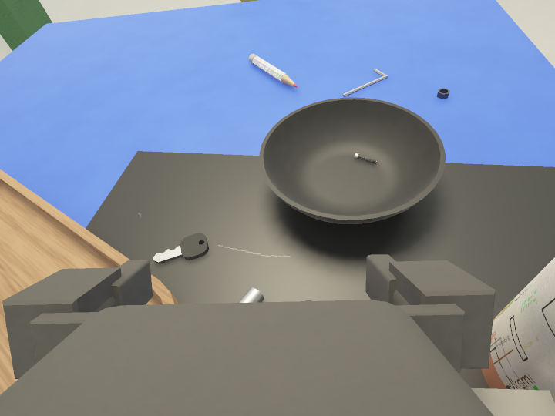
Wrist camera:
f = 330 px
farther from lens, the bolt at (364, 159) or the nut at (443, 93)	the nut
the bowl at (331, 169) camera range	25.8 cm
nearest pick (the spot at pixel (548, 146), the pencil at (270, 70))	the spot at pixel (548, 146)
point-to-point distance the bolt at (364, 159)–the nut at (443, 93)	11.8 cm
